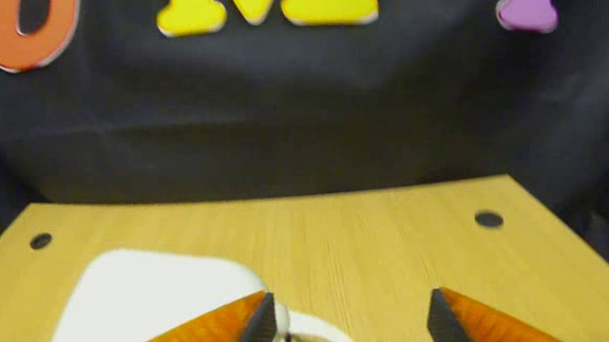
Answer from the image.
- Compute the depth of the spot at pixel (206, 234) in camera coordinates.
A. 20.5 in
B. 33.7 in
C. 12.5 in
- A
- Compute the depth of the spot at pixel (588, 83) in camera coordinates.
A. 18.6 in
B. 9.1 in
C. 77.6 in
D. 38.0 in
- A
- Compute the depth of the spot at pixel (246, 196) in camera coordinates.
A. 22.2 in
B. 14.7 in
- A
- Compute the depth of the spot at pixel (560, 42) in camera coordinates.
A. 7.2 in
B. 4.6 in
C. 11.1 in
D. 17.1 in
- D
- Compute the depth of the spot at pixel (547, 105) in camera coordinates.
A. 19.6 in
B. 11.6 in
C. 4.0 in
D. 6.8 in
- A
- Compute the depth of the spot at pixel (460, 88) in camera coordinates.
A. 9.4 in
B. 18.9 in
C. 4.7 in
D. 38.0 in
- B
